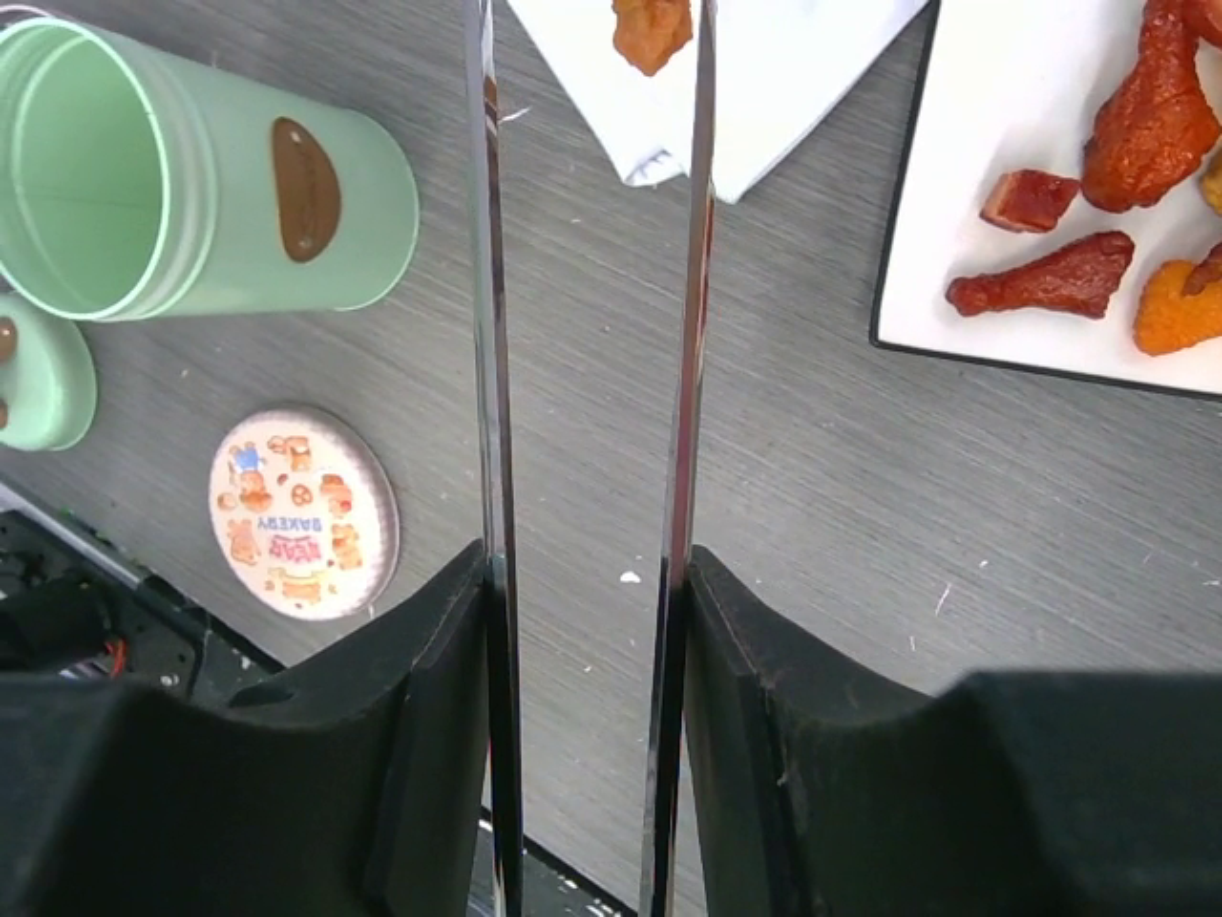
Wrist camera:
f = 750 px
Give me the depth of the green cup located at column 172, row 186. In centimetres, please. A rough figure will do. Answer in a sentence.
From the viewpoint of this photo, the green cup located at column 172, row 186 is 25 centimeters away.
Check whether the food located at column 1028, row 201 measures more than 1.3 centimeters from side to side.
Yep
